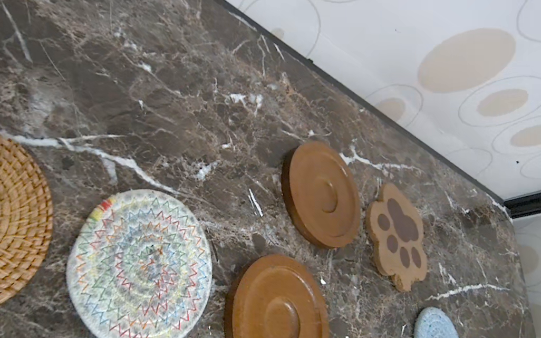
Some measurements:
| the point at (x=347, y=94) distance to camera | 523 millimetres. |
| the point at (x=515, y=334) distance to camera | 621 millimetres. |
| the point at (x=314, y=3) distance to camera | 445 millimetres. |
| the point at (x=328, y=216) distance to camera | 383 millimetres. |
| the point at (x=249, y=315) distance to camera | 275 millimetres. |
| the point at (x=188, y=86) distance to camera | 321 millimetres. |
